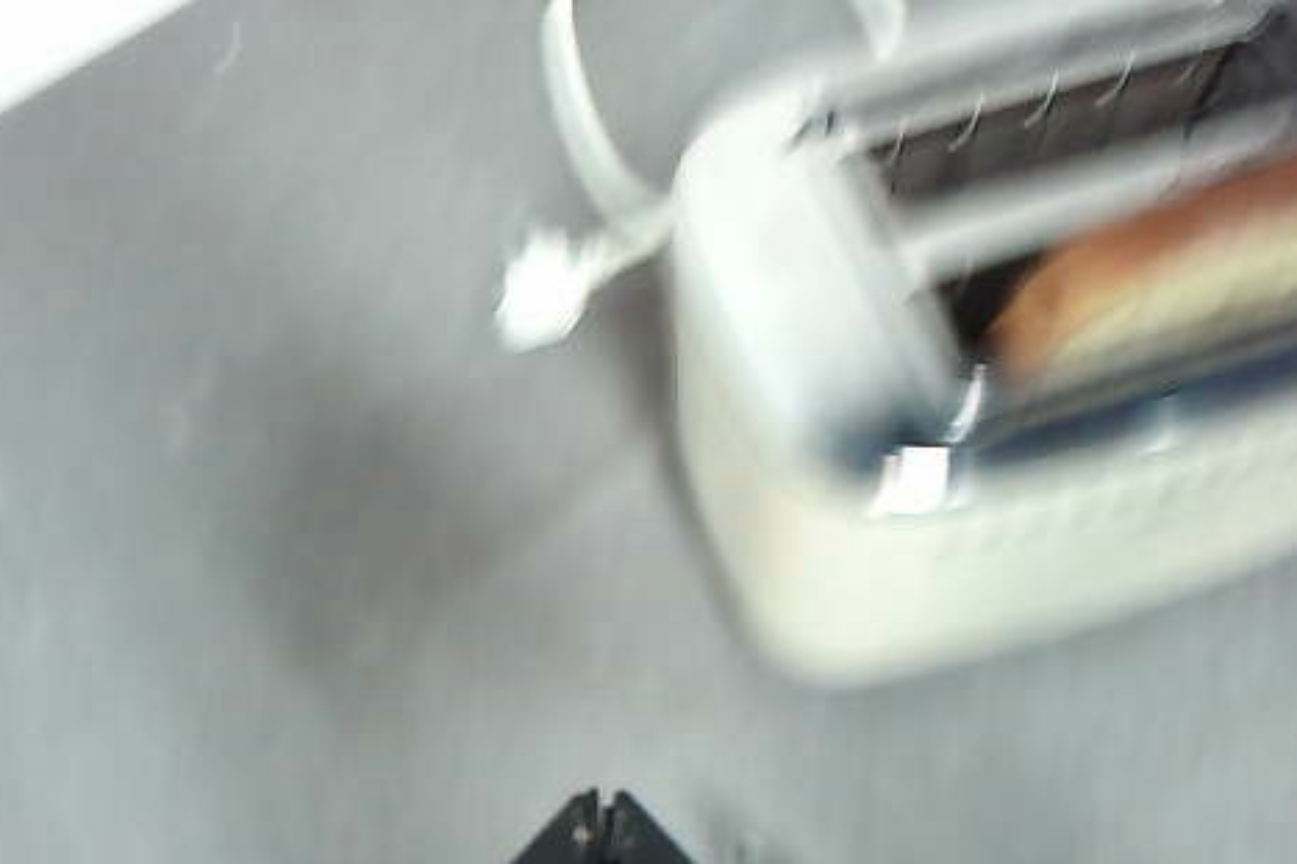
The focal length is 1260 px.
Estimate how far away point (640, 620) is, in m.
0.513
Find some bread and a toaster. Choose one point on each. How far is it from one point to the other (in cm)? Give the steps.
Bread: pixel (1256, 243), depth ≈ 31.3 cm
Toaster: pixel (909, 509), depth ≈ 33.6 cm
Difference in the image plane ≈ 10.2 cm
Depth difference = 33.6 − 31.3 = 2.3 cm
Straight-line distance = √(difference in the image plane² + depth difference²) = √(10.2² + 2.3²) = 10.5 cm
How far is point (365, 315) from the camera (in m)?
0.577
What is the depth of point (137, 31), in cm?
65.3
